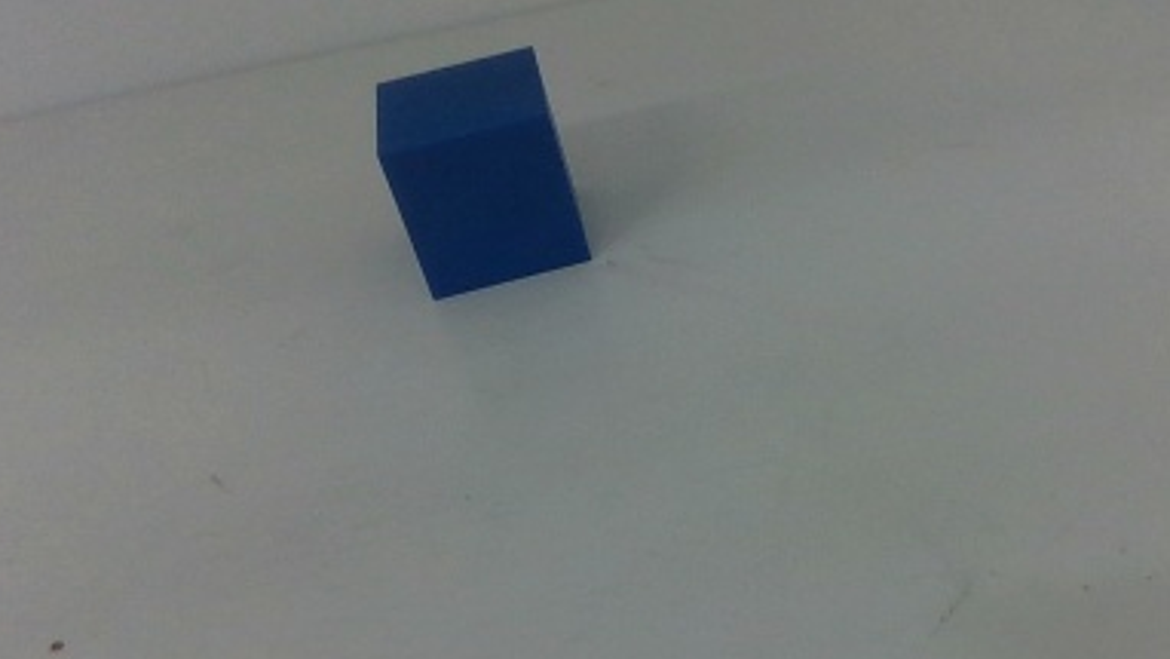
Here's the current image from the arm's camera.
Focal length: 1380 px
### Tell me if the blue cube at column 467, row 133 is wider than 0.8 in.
Yes.

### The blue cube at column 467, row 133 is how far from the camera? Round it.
40 cm.

